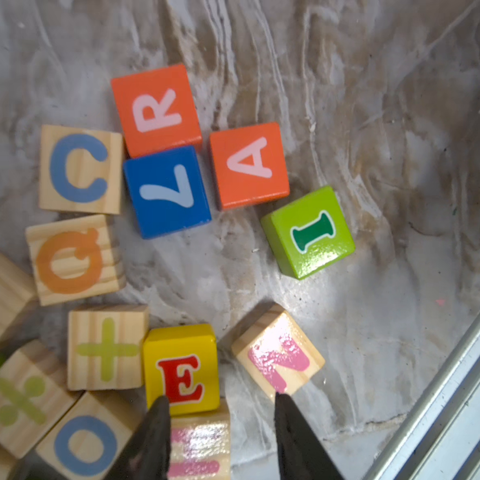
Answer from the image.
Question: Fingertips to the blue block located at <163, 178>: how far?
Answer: About 8.3 cm

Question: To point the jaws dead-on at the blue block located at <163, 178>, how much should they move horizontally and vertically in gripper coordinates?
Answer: 2.5 cm left / 6.3 cm up

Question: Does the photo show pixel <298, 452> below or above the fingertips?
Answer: Below

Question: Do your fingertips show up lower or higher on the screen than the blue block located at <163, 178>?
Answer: Lower

